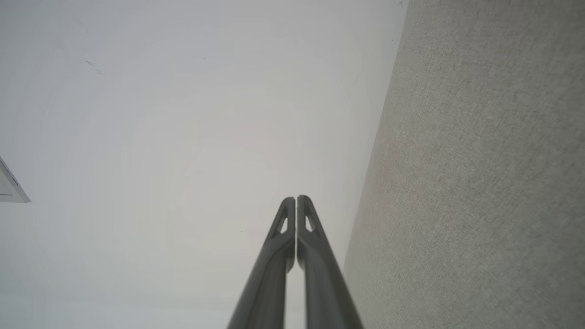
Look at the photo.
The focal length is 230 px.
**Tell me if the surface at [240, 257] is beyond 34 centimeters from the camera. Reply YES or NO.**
YES

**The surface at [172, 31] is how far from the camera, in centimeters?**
around 47.6 centimeters

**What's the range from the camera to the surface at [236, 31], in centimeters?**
around 48.4 centimeters

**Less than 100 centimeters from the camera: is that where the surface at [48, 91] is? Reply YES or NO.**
YES

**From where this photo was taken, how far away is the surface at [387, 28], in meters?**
around 0.477 meters

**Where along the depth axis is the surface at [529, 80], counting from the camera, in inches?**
around 5.1 inches

